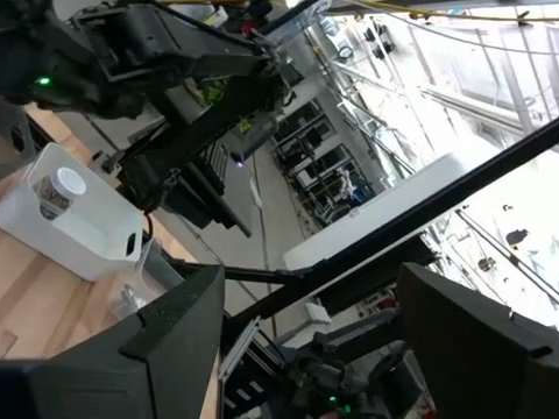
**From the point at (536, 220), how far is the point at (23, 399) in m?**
4.74 m

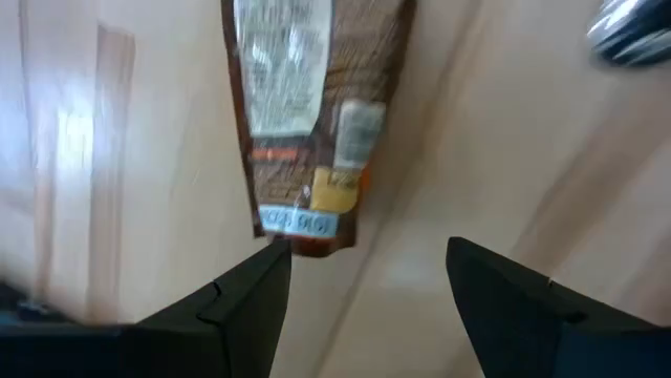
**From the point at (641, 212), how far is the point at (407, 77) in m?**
0.10 m

